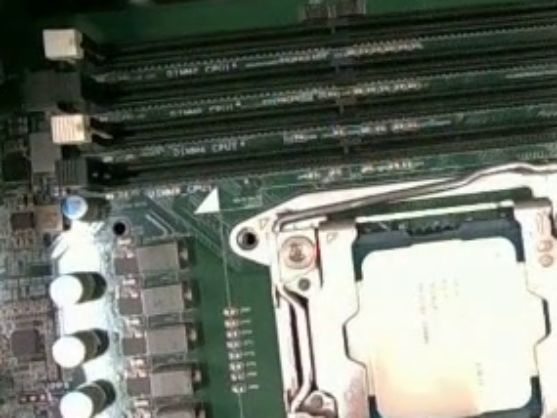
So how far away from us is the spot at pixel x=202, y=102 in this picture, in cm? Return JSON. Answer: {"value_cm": 20.2}
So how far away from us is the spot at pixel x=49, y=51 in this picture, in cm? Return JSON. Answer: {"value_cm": 18.8}
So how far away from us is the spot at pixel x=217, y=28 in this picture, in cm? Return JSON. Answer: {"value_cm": 20.3}
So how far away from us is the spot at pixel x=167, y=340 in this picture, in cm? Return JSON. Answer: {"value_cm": 19.4}
